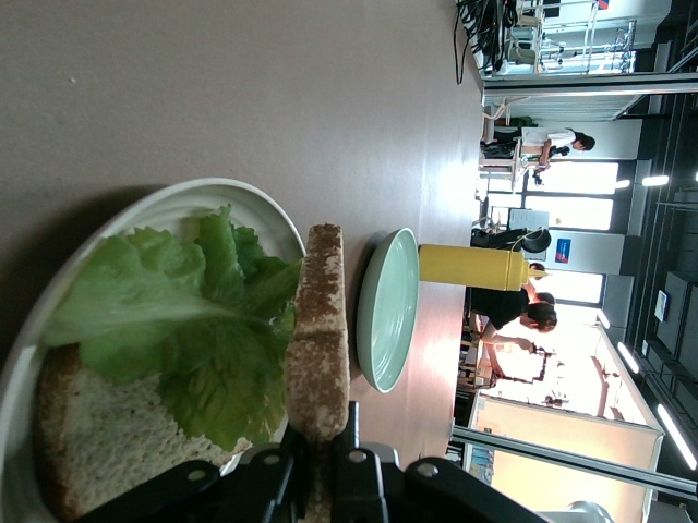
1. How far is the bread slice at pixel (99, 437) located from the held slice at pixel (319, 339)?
approx. 9.7cm
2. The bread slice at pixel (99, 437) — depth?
approx. 15.8cm
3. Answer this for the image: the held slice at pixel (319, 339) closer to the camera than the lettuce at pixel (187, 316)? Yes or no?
yes
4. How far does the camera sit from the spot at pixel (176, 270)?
approx. 17.9cm
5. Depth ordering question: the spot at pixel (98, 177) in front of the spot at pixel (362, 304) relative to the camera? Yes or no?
yes
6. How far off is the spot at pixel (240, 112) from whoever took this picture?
approx. 24.3cm
